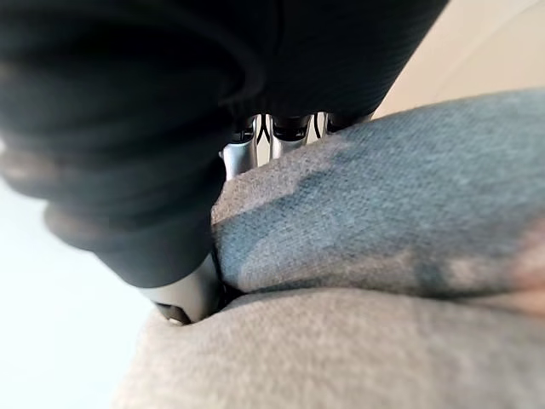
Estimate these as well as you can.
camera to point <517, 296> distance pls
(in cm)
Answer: 6.4 cm
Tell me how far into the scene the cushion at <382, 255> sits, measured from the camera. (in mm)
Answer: 71 mm
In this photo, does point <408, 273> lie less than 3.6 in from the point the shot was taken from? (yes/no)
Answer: yes
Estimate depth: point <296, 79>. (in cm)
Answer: 6.4 cm
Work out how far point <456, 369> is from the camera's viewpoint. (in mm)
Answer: 55 mm
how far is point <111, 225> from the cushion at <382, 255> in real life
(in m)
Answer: 0.067 m
